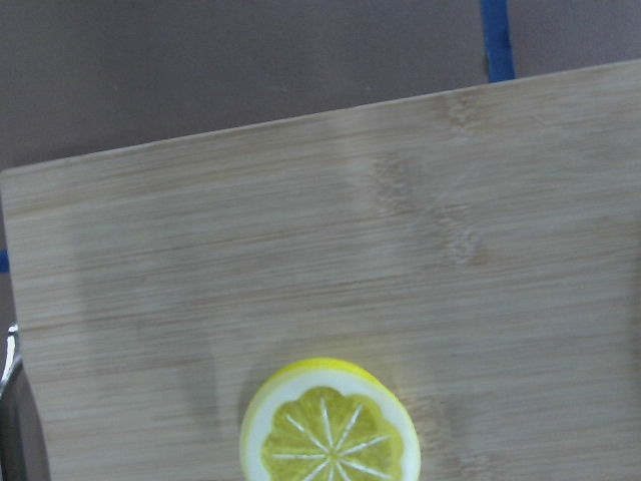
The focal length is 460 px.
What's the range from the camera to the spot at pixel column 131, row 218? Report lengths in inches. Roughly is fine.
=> That's 8 inches.
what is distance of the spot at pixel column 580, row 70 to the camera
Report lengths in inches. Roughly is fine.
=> Close to 7 inches.
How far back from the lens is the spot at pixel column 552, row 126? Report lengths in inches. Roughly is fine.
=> Estimated at 7 inches.
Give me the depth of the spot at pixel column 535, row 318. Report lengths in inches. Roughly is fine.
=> Roughly 7 inches.
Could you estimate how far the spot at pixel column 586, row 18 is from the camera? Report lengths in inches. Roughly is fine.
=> Depth: 8 inches.
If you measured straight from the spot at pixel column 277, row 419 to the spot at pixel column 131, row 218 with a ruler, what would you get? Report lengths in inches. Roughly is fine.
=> Estimated: 4 inches.
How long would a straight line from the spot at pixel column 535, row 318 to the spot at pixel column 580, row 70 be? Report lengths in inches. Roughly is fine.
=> Around 4 inches, point to point.
